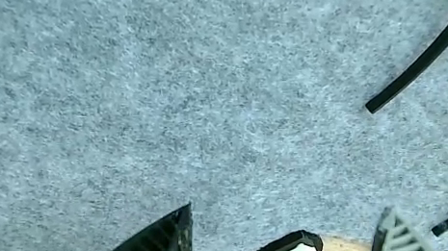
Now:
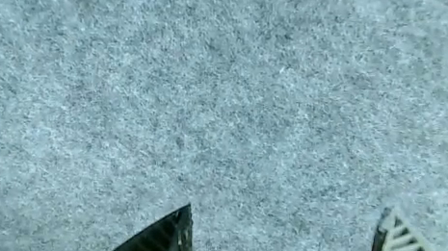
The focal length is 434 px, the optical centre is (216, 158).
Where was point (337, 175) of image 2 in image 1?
[191, 84]
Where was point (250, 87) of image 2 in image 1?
[55, 12]
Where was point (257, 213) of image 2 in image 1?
[126, 142]
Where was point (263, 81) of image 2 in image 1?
[66, 2]
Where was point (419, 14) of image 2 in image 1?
out of view
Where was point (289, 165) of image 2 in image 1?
[137, 87]
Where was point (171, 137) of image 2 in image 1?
out of view
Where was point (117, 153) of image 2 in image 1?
out of view
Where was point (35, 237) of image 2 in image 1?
out of view
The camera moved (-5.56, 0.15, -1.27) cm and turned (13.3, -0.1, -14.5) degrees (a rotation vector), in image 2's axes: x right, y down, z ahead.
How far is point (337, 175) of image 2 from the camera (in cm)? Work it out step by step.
Match in image 1: (191, 84)
Lens distortion: small
Without the rotation = (191, 84) rotated by (-13.3, 0.1, 14.5) degrees = (199, 181)
Parallax in x = 199 − 337 = -138 px
Pixels from centre = 199 − 216 = -17 px
Depth = (focal length × move right − pixels from centre × move ahead) ÷ parallax = (434 × (-5.56) − (-17) × (-1.27)) ÷ (-138) = (-2413.04 − 21.59) ÷ (-138) = -2434.63 ÷ (-138) = 17.6 cm
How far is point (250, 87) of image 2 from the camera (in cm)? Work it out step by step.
Match in image 1: (55, 12)
Lens distortion: small
Without the rotation = (55, 12) rotated by (-13.3, 0.1, 14.5) degrees = (92, 84)
Parallax in x = 92 − 250 = -158 px
Pixels from centre = 92 − 216 = -124 px
Depth = (focal length × move right − pixels from centre × move ahead) ÷ parallax = (434 × (-5.56) − (-124) × (-1.27)) ÷ (-158) = (-2413.04 − 157.48) ÷ (-158) = -2570.52 ÷ (-158) = 16.3 cm
